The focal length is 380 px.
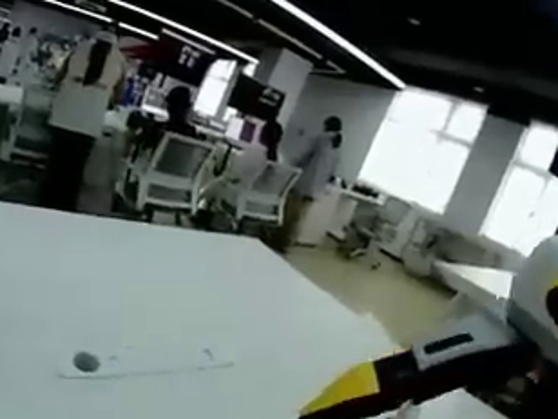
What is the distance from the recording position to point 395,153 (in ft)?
18.694

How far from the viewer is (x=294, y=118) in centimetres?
714.3

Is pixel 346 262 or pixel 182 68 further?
pixel 346 262

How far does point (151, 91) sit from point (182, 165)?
38.72 inches

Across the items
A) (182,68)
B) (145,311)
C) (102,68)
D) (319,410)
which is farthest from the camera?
(182,68)

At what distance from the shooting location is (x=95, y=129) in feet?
8.089

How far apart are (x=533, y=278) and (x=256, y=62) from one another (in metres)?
7.227

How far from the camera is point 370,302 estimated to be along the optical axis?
3.444 meters

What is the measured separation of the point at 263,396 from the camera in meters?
0.541

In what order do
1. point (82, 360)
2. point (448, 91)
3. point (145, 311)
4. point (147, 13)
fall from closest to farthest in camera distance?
point (82, 360) < point (145, 311) < point (448, 91) < point (147, 13)

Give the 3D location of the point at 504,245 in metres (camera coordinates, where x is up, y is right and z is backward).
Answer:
(-0.434, 2.856, -4.279)

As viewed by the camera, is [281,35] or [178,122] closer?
[178,122]

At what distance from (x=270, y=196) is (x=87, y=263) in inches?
106.20

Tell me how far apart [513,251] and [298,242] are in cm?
272.1

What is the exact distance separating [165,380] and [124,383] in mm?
66

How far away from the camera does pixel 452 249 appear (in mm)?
4681

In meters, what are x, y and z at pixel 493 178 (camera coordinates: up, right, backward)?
(0.471, 2.854, -4.591)

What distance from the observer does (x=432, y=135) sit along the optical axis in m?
5.353

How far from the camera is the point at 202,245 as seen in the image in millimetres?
1104

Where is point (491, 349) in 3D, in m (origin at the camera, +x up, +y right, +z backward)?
(-0.070, 0.104, -0.161)

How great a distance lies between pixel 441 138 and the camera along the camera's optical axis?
523.8cm

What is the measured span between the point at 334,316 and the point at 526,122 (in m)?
4.975
